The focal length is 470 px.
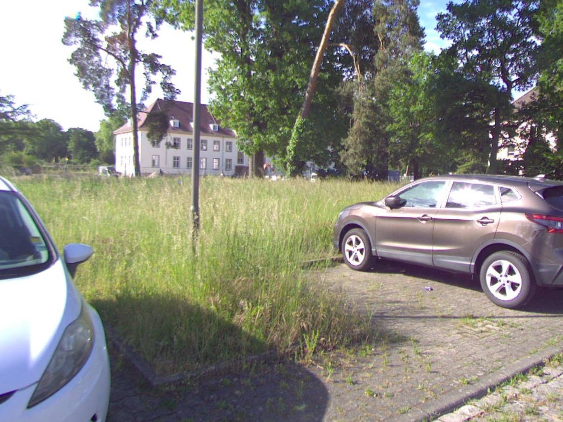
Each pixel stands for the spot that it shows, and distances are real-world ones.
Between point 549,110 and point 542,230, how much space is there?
37.2 m

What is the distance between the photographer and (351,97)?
3004 centimetres

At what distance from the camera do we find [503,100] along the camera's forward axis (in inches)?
1242

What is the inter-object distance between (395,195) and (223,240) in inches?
118

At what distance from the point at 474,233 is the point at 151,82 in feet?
147

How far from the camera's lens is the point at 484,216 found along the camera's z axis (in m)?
5.79

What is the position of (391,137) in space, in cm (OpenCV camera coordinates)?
(1351, -863, 5671)

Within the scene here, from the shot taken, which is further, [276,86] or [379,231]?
[276,86]

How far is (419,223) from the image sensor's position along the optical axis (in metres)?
6.60

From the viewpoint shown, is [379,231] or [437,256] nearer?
[437,256]

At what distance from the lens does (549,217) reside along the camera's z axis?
17.2 feet

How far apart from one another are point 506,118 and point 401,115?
17.5m

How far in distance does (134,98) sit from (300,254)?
1568 inches

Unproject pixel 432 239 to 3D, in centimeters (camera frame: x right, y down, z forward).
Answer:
(209, 39, 642)

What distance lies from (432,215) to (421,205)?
14.4 inches

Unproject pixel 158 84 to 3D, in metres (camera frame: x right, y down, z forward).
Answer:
(-11.33, -11.31, 44.87)

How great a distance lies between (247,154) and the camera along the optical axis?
3372 centimetres

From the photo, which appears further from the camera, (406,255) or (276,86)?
(276,86)

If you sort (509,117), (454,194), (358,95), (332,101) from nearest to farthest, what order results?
1. (454,194)
2. (358,95)
3. (332,101)
4. (509,117)

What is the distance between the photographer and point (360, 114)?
92.8ft

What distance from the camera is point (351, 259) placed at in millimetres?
7836

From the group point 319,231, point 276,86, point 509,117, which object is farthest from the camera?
point 509,117

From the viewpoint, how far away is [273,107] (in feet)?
104
